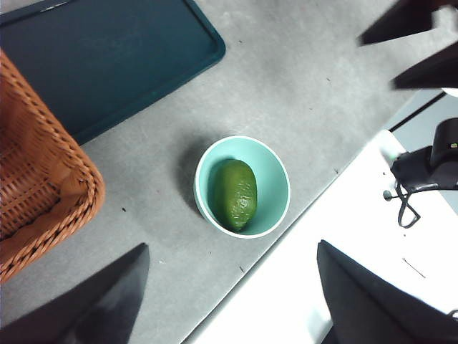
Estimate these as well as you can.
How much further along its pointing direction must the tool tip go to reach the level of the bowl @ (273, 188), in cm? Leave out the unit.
27.2
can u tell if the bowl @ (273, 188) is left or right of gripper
right
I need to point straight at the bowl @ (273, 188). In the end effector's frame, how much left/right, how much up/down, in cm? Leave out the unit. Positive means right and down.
[4.9, 9.1]
